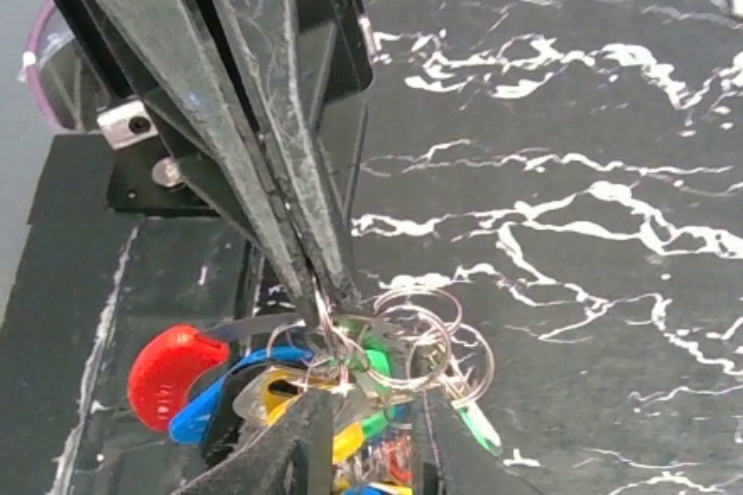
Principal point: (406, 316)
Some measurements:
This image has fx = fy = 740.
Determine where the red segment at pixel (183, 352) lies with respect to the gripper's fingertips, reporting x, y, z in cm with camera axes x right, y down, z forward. (-5.4, -0.8, 5.3)
